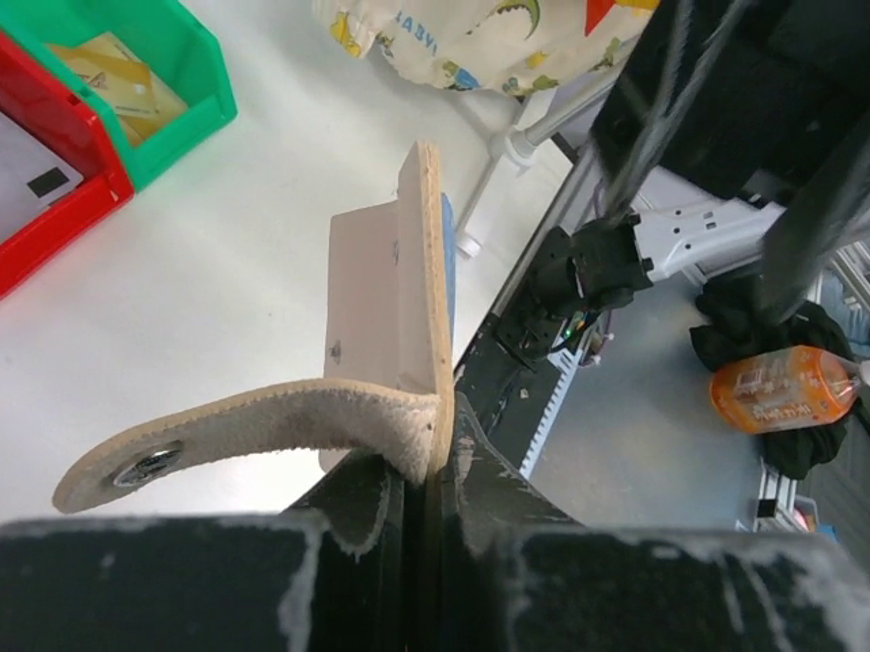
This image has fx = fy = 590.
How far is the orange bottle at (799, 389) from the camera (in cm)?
76.2
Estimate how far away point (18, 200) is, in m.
0.40
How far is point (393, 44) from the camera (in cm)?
58.7
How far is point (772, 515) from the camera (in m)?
0.81
